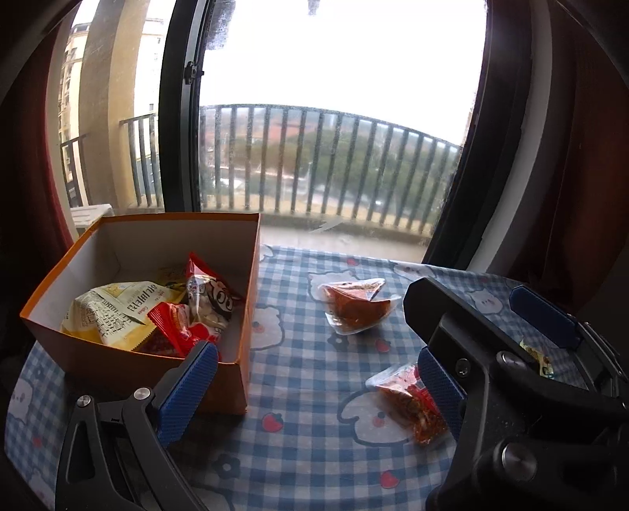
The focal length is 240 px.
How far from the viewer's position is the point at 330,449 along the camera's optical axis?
0.674ft

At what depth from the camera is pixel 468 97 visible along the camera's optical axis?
42.2 cm

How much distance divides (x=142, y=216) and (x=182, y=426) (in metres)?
0.350

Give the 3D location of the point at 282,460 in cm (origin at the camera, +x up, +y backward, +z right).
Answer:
(-18.7, -18.9, -3.5)

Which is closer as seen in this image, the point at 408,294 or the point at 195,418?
the point at 408,294

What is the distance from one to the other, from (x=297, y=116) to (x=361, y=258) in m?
0.377

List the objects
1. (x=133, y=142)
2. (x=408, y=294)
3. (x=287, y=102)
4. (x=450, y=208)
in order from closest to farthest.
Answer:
(x=408, y=294) < (x=287, y=102) < (x=450, y=208) < (x=133, y=142)

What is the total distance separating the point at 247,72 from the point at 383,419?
0.720 meters

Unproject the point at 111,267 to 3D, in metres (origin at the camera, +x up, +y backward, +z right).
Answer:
(0.013, -0.313, -0.366)

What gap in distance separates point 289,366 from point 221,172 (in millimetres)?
542

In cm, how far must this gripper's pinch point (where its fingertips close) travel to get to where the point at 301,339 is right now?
19.5

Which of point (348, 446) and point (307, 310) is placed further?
point (307, 310)

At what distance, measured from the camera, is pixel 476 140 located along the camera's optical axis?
0.468m

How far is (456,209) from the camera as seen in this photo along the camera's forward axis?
1.957ft

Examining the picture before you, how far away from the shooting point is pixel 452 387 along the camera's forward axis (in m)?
0.072

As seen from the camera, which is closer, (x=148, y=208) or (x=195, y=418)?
(x=195, y=418)

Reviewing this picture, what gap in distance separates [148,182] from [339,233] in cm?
222.6

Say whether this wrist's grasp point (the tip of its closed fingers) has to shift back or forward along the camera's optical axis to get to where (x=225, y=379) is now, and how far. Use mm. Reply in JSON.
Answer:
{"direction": "forward", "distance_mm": 28}

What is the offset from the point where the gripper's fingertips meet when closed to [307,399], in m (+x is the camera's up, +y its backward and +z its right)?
(-0.108, -0.119, -0.011)

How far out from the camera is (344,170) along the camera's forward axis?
1.931ft

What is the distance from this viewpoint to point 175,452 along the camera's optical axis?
0.165 meters

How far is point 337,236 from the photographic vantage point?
2.344 feet

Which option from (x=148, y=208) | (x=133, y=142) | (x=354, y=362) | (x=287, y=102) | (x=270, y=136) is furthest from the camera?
(x=148, y=208)

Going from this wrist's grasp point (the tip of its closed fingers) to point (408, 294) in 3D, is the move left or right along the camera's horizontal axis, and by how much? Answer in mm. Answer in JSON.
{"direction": "right", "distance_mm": 33}

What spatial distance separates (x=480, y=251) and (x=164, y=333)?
0.765 metres

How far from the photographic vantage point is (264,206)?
0.653m

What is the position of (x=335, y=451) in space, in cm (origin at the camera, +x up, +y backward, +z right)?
(-18.6, -20.3, 1.8)
